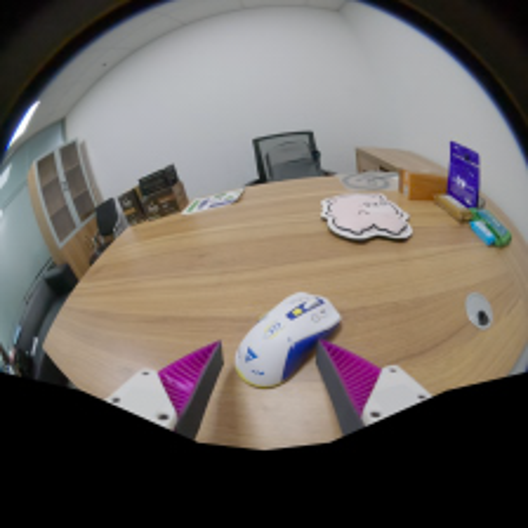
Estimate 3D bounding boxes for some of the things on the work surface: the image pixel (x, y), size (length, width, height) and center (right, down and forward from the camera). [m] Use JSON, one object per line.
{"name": "white computer mouse", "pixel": [274, 350], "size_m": [0.111, 0.051, 0.043], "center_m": [0.023, 0.075, 0.192]}

